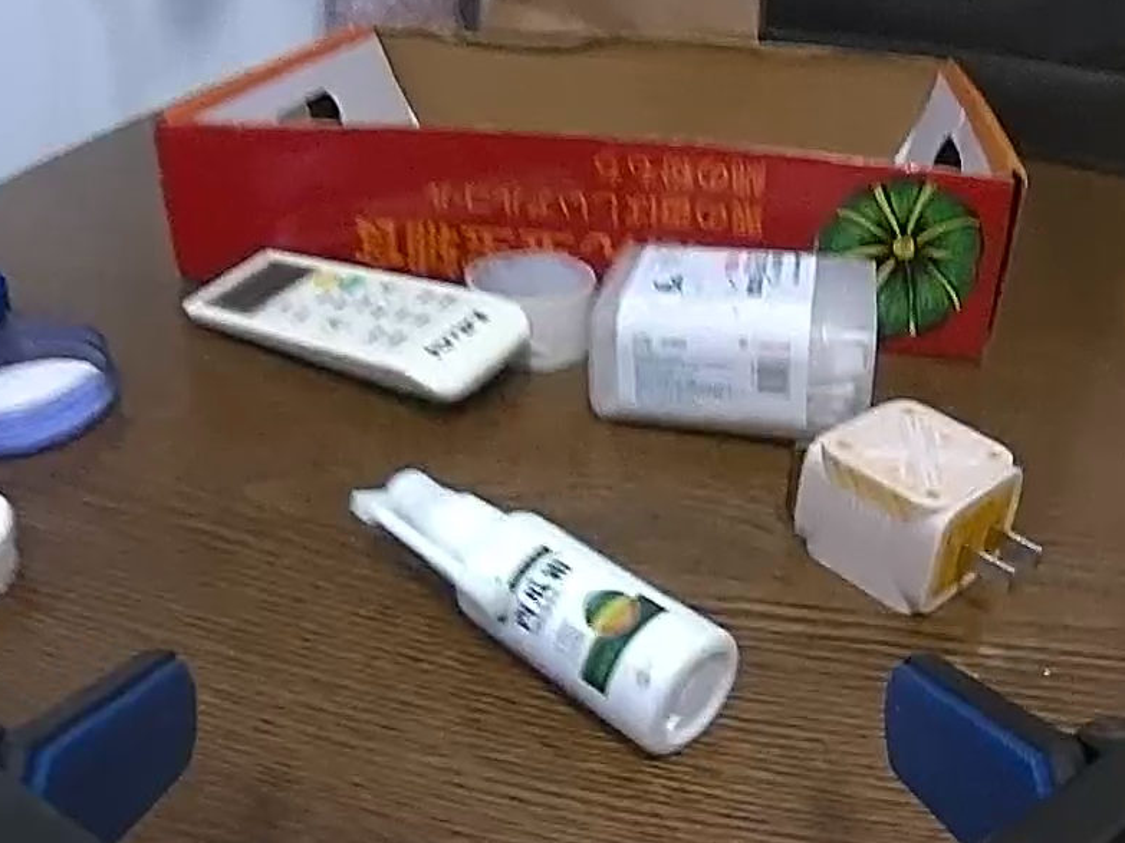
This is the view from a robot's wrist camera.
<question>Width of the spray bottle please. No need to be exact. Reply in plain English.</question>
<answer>To fit around the spray bottle, the fingers should spread 3 cm.</answer>
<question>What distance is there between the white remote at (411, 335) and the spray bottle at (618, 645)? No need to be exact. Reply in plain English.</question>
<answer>Taking depth into account, the white remote at (411, 335) and the spray bottle at (618, 645) are 16 cm apart.</answer>
